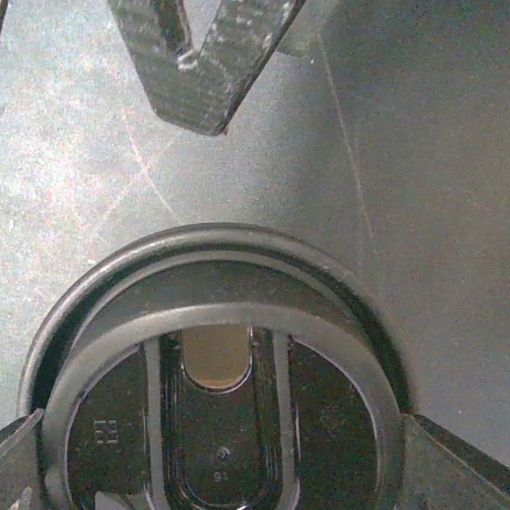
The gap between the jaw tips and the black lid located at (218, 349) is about 2 cm.
